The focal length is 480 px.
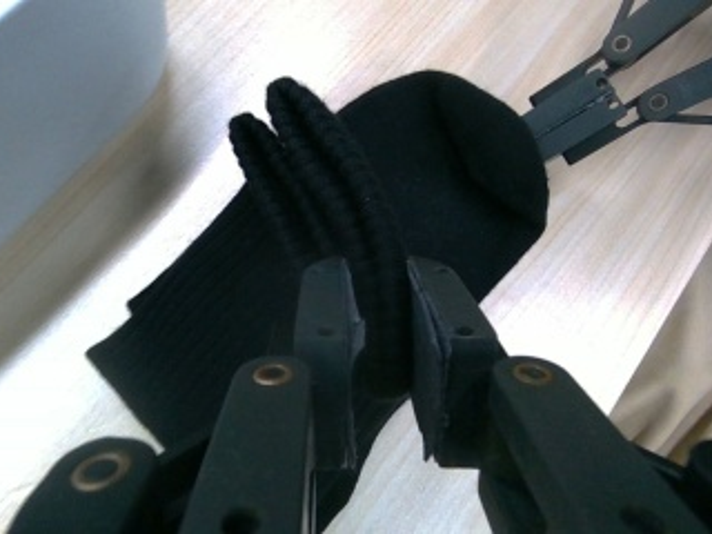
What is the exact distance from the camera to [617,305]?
0.198 meters

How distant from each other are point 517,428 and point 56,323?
5.38 inches

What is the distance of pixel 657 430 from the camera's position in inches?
11.56

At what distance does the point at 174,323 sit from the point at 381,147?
0.291ft

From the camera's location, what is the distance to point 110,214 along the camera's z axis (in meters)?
0.149

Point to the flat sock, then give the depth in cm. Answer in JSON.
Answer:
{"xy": [448, 156], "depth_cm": 17.4}

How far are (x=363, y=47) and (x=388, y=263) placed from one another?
4.27 inches

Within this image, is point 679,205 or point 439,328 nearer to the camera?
point 439,328

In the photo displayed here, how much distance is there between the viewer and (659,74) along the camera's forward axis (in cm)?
21.6

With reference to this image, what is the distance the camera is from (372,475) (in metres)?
0.164

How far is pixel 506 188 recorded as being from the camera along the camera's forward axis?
17.1 centimetres

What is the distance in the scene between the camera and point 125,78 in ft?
0.412

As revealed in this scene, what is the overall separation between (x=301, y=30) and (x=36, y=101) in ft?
0.339

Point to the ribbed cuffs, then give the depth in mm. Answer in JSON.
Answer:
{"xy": [325, 176], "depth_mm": 120}

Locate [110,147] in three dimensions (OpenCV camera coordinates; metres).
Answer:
(-0.079, -0.038, 0.151)

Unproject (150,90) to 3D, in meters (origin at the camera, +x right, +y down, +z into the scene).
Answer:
(-0.064, -0.055, 0.146)

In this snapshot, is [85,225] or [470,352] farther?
[85,225]

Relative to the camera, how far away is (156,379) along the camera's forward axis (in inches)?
5.57

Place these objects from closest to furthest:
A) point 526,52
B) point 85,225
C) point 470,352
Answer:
point 470,352, point 85,225, point 526,52
